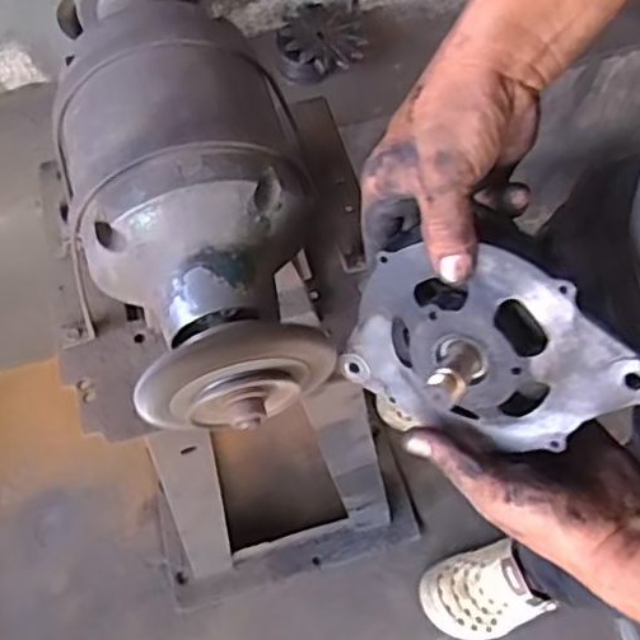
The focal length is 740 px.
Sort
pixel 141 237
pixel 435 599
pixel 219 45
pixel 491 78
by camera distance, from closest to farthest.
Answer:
1. pixel 491 78
2. pixel 141 237
3. pixel 219 45
4. pixel 435 599

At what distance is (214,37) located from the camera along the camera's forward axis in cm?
50.8

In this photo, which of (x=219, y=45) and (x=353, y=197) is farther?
(x=353, y=197)

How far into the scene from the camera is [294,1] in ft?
3.48

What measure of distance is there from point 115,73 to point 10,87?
663 millimetres

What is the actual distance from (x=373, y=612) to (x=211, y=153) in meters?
1.00

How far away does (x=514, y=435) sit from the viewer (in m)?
0.46

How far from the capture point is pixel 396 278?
17.40 inches

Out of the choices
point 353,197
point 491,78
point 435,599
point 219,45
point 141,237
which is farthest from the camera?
point 435,599

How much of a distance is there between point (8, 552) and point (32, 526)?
53 millimetres

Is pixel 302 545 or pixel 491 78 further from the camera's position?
pixel 302 545

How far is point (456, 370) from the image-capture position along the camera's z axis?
42.0 cm

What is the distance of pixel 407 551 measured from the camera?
51.11 inches

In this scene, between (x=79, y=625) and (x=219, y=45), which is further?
(x=79, y=625)

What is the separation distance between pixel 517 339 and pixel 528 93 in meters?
0.14

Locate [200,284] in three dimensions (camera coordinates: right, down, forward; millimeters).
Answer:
(-76, -24, 465)

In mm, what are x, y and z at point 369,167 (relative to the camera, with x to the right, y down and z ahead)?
(29, -91, 430)

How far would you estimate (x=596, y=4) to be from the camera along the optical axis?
387 mm

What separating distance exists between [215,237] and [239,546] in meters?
0.88

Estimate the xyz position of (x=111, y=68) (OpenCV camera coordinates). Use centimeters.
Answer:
(-14.5, -17.5, 49.2)

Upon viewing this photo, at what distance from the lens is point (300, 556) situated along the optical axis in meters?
1.30

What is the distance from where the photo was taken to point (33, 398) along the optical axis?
1.42 meters

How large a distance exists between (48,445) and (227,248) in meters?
1.03
